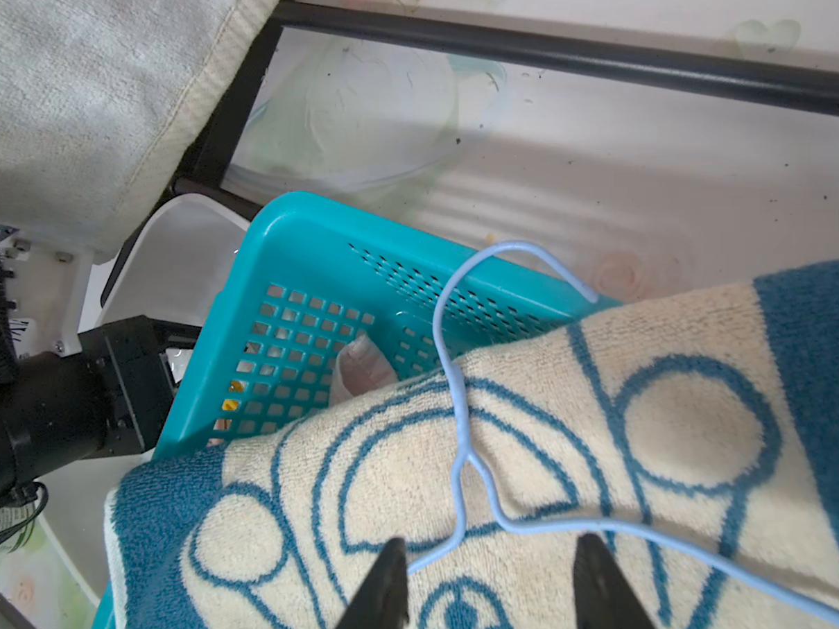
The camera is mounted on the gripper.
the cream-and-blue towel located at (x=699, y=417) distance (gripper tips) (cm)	7.8
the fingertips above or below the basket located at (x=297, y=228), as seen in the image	below
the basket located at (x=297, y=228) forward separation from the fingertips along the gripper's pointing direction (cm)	17.0
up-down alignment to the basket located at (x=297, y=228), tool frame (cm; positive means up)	0.4
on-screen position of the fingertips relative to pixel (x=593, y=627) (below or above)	above
